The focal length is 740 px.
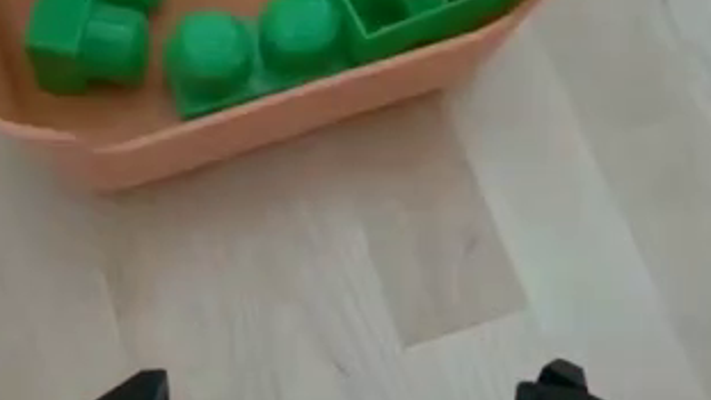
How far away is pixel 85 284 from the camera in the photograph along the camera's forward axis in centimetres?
25.0

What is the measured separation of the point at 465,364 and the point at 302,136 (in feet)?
0.328

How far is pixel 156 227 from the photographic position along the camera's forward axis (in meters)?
0.260

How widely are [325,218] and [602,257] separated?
0.325ft

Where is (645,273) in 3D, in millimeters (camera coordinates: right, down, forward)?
(101, 27, 275)

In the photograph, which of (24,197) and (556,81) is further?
(556,81)

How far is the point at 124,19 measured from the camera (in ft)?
0.854

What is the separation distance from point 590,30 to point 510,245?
9.6 centimetres

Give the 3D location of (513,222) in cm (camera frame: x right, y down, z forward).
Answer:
(5.6, 0.9, 27.6)

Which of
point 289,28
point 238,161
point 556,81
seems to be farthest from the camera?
point 556,81

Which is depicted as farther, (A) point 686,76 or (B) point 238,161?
(A) point 686,76

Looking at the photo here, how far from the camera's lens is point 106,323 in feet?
0.807

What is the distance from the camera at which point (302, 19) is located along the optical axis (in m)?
0.251

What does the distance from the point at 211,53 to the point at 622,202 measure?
157 mm

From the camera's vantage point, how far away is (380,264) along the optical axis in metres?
0.265

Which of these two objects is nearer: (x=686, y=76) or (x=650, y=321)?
(x=650, y=321)

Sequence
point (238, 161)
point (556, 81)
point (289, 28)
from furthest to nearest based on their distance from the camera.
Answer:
point (556, 81) > point (238, 161) > point (289, 28)

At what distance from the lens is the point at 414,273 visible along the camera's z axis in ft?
0.870

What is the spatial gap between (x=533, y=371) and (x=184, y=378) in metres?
0.119

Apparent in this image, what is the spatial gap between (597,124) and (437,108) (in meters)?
0.060

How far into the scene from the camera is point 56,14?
249mm

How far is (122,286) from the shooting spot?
25.1 cm

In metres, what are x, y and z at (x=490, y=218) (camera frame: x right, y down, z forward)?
(0.047, 0.007, 0.276)
